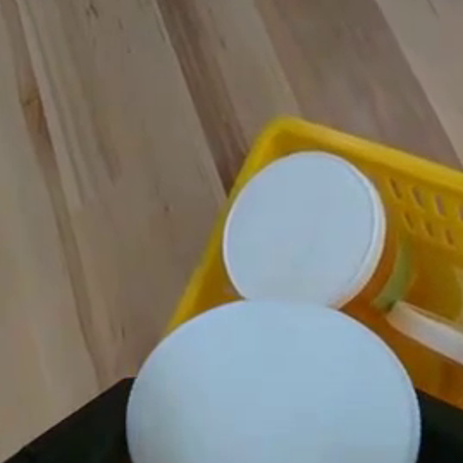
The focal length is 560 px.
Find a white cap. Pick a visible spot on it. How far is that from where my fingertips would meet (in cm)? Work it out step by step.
Where the fingertips would meet: pixel (271, 399), depth ≈ 10.9 cm
White cap: pixel (272, 415), depth ≈ 8.4 cm
Forward = object depth - fingertip depth = 8.4 - 10.9 = -2.5 cm
Right of the fingertips ≈ -0.2 cm
Down from the fingertips ≈ -0.2 cm
Distance = √(forward² + right² + down²) = √((-2.5)² + (-0.2)² + (-0.2)²) = 2.5 cm
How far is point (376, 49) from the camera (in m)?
0.217
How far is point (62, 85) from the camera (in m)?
0.314
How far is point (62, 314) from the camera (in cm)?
29.1
